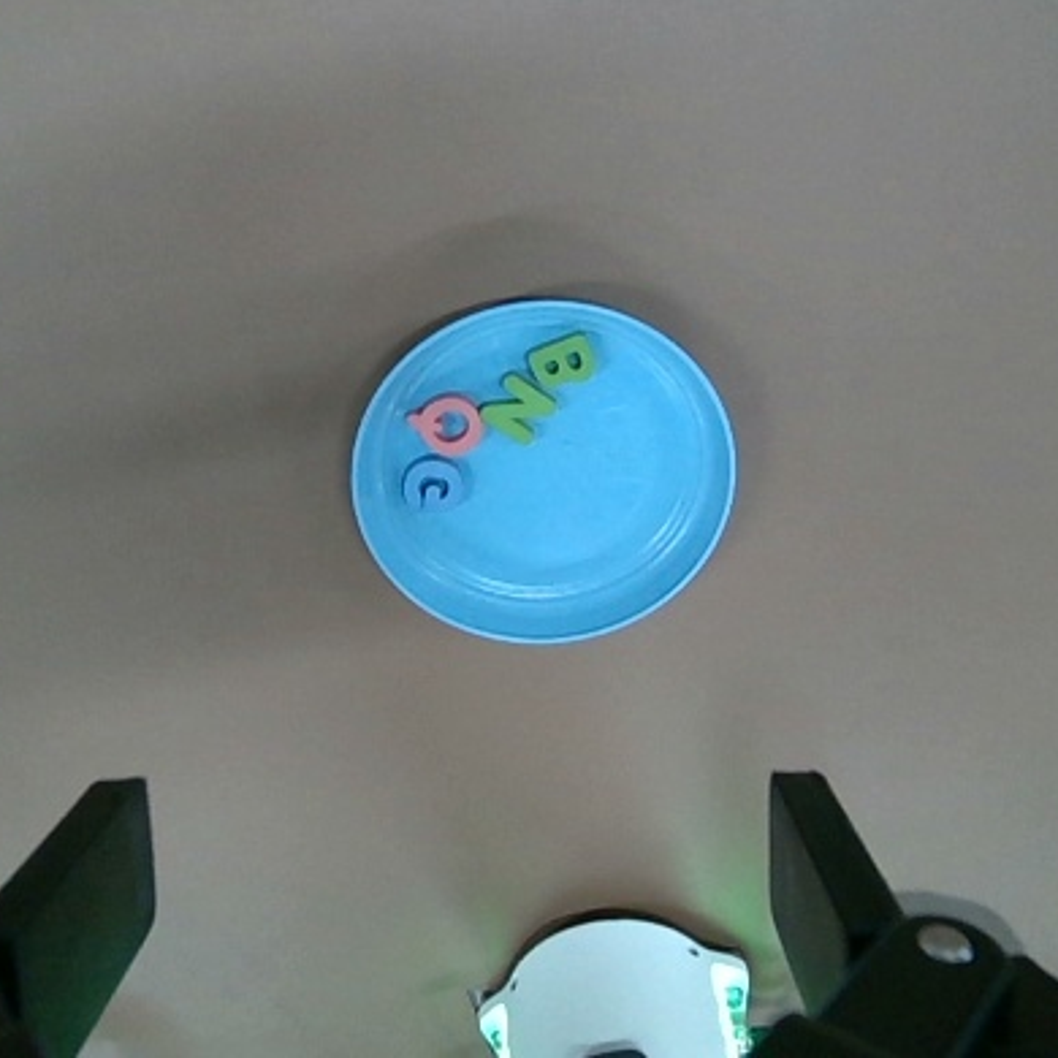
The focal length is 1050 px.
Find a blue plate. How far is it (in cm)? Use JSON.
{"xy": [543, 454], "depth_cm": 55.6}
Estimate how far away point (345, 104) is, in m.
0.485
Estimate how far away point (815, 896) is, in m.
0.122
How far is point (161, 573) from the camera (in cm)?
58.2
